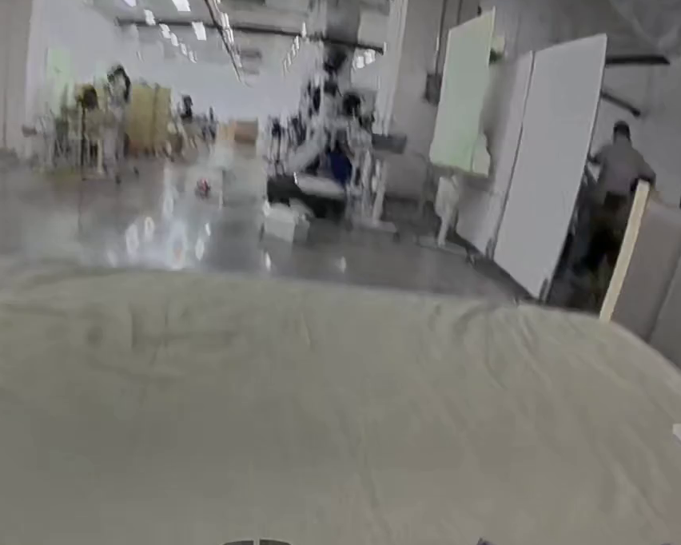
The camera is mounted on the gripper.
How far into the scene is the bed near (67,459), counting from the camera?
Answer: 0.32 metres
The spot at (251,134) and the spot at (404,367): which is further from the camera?
Answer: the spot at (251,134)
How much depth separates the spot at (265,255) from the spot at (340,181)?
Answer: 1.52 metres
For this image, determine the depth of the spot at (581,134).
Answer: 2.50 metres
